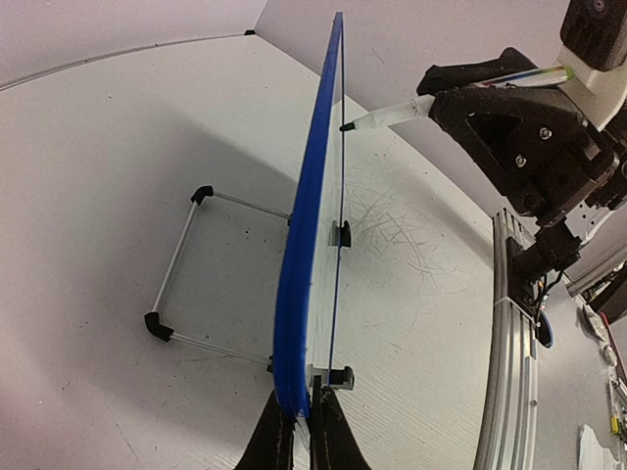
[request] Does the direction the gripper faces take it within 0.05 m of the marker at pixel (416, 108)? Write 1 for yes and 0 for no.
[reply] 0
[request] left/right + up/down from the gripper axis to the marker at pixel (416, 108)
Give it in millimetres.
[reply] right 49, up 77
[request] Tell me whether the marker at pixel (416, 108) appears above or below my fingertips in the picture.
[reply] above
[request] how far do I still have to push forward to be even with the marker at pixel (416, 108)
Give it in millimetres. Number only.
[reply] 83
